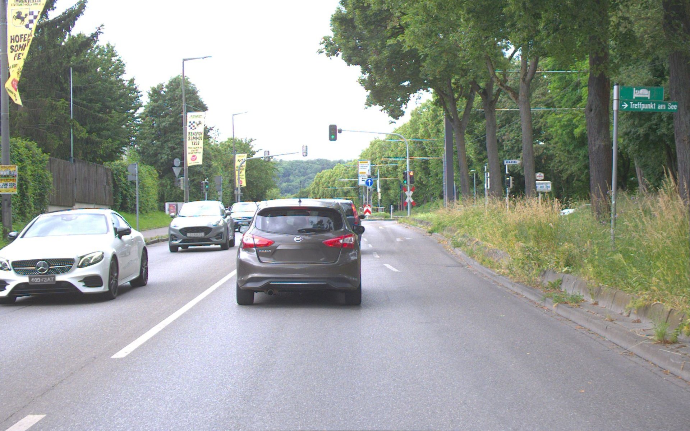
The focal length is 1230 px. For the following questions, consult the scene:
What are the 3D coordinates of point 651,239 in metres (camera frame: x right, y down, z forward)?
(3.90, 0.36, 15.59)

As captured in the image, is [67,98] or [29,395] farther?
[67,98]

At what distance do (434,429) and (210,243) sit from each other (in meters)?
29.9

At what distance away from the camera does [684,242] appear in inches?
535

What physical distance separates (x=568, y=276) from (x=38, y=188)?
30.2 m

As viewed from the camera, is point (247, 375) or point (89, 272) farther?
point (89, 272)

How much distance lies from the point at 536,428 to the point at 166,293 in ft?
41.0

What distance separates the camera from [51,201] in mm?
49242

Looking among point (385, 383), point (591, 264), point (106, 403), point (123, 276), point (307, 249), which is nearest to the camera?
point (106, 403)

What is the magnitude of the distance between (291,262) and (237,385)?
6.49m

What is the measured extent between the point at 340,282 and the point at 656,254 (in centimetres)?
438

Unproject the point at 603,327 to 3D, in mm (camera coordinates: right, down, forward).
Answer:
(2973, 1318, 14049)

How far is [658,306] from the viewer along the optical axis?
44.4 feet

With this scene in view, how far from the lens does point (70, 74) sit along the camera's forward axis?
61152 millimetres

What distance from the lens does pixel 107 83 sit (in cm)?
6218

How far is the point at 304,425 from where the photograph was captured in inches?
325

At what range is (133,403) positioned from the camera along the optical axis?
921 centimetres

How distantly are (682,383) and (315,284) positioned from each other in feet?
22.7

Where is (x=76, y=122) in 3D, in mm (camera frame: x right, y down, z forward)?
(-12691, -4208, 58628)

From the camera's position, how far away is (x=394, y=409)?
911cm

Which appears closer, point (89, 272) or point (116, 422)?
point (116, 422)

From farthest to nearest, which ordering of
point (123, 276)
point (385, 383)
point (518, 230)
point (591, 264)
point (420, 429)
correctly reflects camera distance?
point (518, 230)
point (123, 276)
point (591, 264)
point (385, 383)
point (420, 429)

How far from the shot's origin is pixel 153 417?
28.6ft
